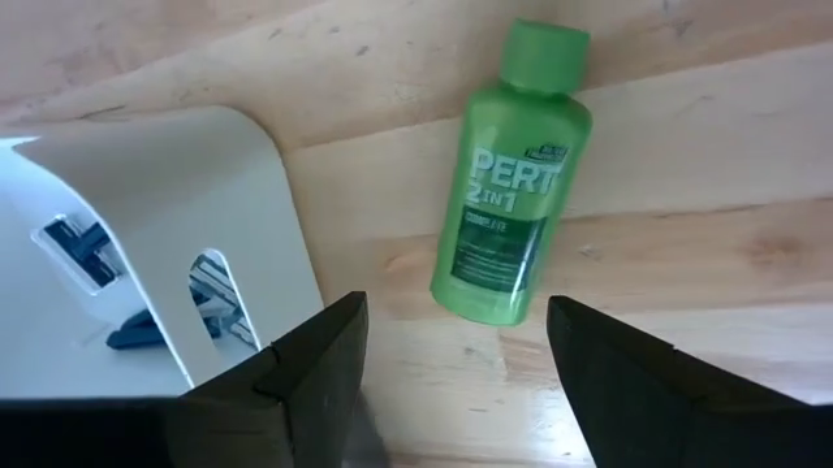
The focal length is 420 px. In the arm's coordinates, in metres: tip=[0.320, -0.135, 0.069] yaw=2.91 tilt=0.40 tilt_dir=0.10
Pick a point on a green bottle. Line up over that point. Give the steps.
Green bottle: pixel (512, 174)
Where the gripper would land: (489, 254)
Gap right in the image ≈ 0.005 m
Gap up in the image ≈ 0.028 m
Image right, in the arm's axes = (cos(yaw), sin(yaw)) = (cos(2.91), sin(2.91)) = (-0.973, 0.230)
Image up, in the arm's axes = (-sin(yaw), cos(yaw)) = (-0.230, -0.973)
Move = gap right × image right + gap up × image up = 0.005 × (-0.973, 0.230) + 0.028 × (-0.230, -0.973) = (-0.011, -0.026) m
Goal = tip + move = (0.320, -0.135) + (-0.011, -0.026) = (0.309, -0.161) m
Distance to move = √((-0.011)² + (-0.026)²) = 0.028 m
Already lined up (within 0.02 m)? 0.028 ≥ 0.02, so no
